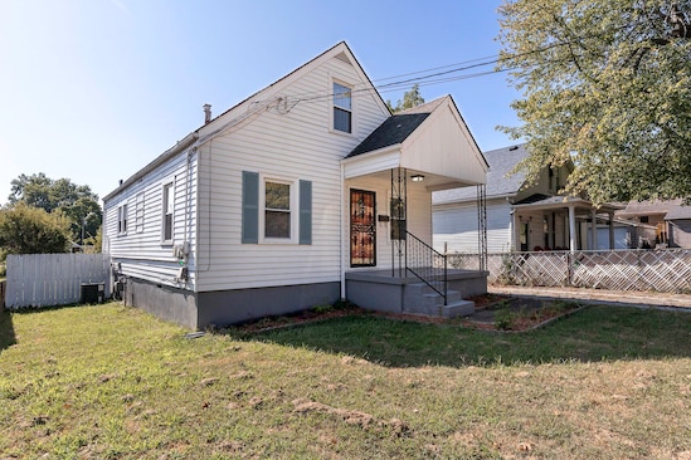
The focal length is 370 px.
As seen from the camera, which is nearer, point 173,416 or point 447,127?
point 173,416

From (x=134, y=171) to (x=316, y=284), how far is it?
6661mm

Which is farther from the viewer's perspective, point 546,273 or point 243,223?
point 546,273

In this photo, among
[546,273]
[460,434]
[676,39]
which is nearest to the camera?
[460,434]

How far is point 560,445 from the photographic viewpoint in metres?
2.81

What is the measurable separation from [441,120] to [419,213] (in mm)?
2964

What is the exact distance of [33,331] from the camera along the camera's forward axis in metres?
7.32

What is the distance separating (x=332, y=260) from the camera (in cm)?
891

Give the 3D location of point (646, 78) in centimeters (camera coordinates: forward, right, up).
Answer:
(855, 679, 343)

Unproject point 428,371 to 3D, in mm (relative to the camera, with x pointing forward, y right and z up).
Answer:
(4478, 994, -1705)

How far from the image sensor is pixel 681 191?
10912 millimetres

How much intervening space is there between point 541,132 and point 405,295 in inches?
329

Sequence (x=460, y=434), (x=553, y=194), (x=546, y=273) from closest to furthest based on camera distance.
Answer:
(x=460, y=434) < (x=546, y=273) < (x=553, y=194)

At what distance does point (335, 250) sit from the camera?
895 centimetres

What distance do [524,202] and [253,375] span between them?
15.2m

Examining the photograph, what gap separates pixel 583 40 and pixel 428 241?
6.79 meters

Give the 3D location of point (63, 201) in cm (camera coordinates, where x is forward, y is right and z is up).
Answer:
(6426, -5003, 502)

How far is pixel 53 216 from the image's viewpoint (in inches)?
872

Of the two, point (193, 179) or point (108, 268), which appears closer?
point (193, 179)

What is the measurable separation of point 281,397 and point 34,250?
78.5 ft

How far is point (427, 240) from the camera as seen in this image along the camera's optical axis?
11092 mm

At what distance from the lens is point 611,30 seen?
950cm

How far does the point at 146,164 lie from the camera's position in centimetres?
963
